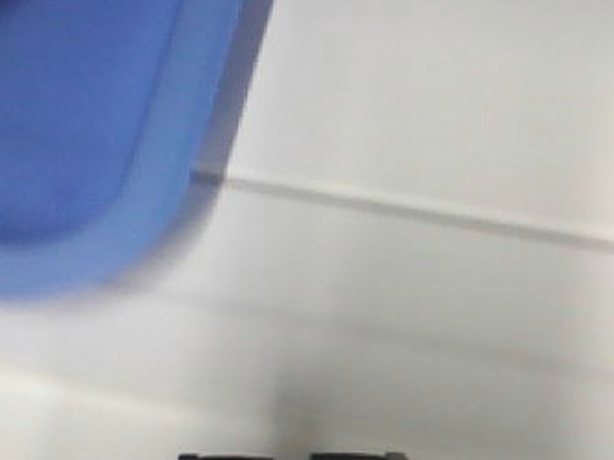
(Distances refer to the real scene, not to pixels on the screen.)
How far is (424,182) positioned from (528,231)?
0.028 meters

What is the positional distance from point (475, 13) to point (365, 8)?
0.029 meters

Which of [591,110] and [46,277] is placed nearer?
[46,277]

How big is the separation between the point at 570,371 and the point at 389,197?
0.198 ft

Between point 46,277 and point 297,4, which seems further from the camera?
point 297,4

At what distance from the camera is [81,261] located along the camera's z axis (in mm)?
192

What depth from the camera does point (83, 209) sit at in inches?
8.71

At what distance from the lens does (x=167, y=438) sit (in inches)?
8.26

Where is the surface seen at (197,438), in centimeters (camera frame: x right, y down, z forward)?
(-2.6, 4.9, 21.0)

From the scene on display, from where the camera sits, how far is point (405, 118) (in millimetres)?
236

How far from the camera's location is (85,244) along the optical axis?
192mm

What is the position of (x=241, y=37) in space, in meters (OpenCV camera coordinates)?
(-0.018, -0.051, 0.245)

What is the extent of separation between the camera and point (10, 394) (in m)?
0.216

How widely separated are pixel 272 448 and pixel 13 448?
0.201ft

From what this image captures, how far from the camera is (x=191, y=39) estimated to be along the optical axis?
20.8cm

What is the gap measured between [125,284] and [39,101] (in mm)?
55

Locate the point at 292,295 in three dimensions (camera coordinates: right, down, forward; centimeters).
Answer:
(-0.4, 1.6, 22.0)

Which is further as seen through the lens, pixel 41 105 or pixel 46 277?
pixel 41 105

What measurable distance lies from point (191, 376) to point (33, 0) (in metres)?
0.113

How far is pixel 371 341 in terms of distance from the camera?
0.705ft

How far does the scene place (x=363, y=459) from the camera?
0.112 metres
